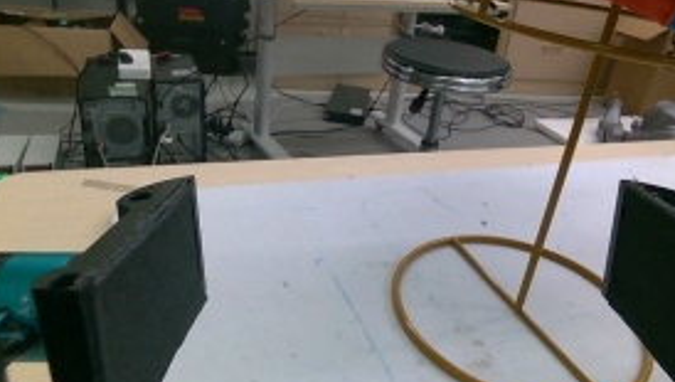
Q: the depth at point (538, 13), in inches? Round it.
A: Depth: 112 inches.
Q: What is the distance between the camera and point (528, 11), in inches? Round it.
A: Maybe 111 inches.
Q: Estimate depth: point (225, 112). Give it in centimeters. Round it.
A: About 235 centimeters.
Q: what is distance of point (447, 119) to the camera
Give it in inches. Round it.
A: 104 inches from the camera.
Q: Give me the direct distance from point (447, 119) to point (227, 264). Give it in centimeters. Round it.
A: My estimate is 239 centimeters.
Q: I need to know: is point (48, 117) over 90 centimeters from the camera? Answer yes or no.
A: Yes
